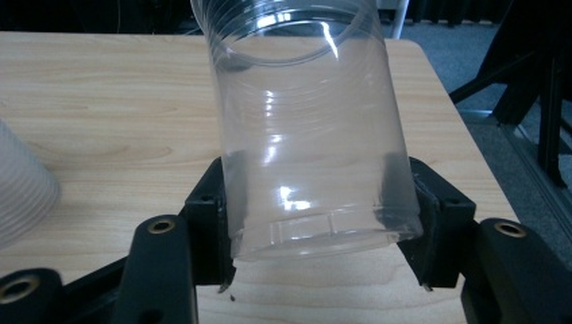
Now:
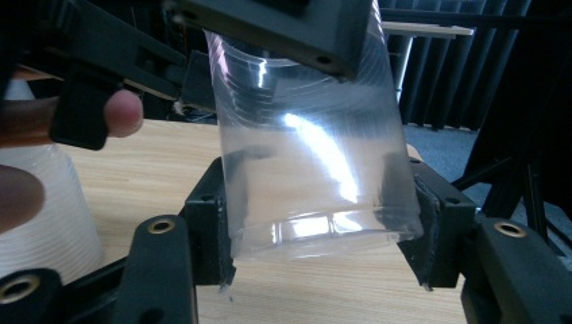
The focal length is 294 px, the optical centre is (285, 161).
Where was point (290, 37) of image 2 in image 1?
moved
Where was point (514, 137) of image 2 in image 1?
[543, 26]
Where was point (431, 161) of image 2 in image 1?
[442, 63]
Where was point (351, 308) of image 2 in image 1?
hidden
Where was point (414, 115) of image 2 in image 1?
[429, 9]
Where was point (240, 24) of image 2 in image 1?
moved
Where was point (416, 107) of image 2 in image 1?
[430, 1]
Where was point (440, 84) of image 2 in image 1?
out of view
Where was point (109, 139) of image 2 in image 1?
[64, 61]
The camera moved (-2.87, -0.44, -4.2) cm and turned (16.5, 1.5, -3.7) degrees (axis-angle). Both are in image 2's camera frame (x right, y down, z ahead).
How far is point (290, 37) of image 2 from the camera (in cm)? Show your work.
Match in image 1: it moved, so can't triangulate
Depth by eye ~ 5.5 cm
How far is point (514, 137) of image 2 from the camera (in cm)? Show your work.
Match in image 1: (543, 26)
Lens distortion: small
With the camera's turn undone = (543, 26) rotated by (-16.5, -1.5, 3.7) degrees = (516, 135)
Parallax in x = 516 - 514 = 2 px, too small to triangulate
Depth by eye ~ 114.5 cm
